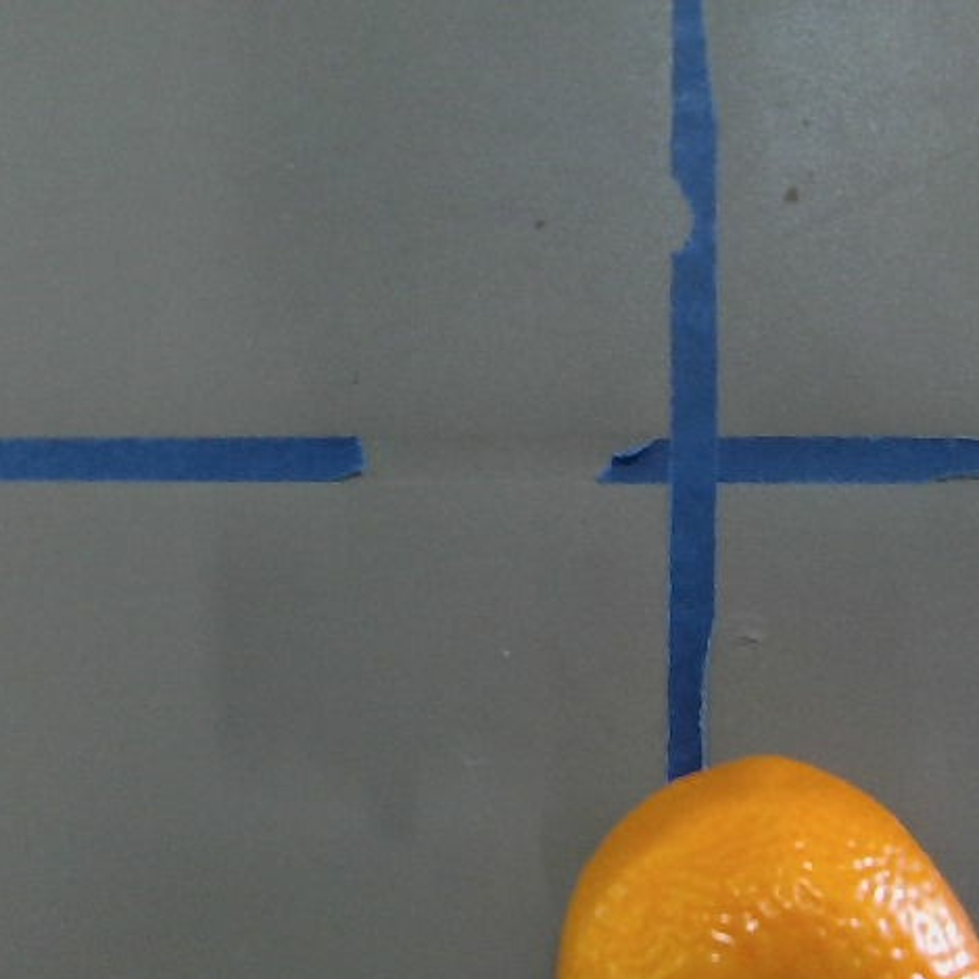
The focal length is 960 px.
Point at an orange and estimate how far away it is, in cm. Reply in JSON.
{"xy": [758, 881], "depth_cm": 14.7}
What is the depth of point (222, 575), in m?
0.213
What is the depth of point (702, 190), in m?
0.210
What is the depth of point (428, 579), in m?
0.209
